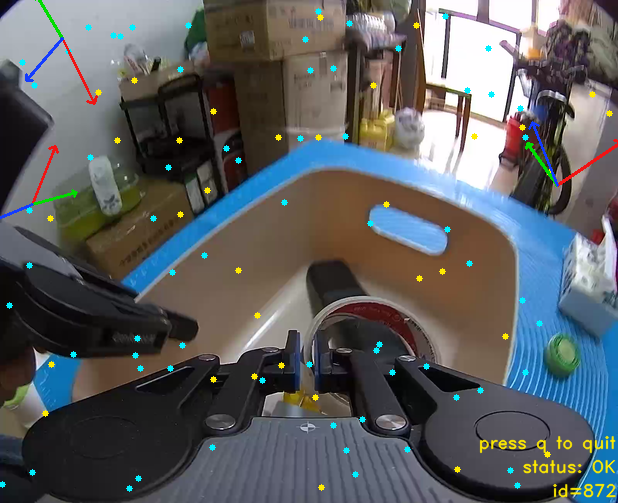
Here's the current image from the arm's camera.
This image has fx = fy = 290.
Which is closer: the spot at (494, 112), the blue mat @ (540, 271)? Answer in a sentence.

The blue mat @ (540, 271) is closer.

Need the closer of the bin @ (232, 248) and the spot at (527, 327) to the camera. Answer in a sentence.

The bin @ (232, 248) is nearer.

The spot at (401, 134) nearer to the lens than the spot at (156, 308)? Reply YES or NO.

NO

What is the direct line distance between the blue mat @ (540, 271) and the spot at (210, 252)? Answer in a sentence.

The distance is about 42.4 centimeters.

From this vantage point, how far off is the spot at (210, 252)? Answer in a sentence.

I'd estimate 20.3 centimeters.

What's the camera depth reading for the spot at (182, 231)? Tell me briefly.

Depth: 39.8 centimeters.

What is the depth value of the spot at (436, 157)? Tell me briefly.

158.1 centimeters or so.

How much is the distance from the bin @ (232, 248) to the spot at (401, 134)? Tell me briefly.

Somewhere around 166.1 centimeters.

